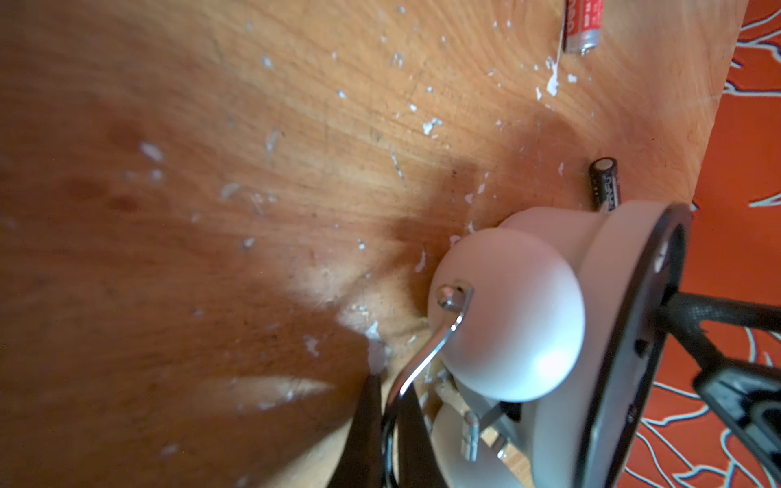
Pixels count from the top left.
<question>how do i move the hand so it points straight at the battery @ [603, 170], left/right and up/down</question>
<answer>Right by 12.9 centimetres / up by 4.6 centimetres</answer>
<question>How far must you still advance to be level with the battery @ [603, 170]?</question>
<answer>10.6 centimetres</answer>
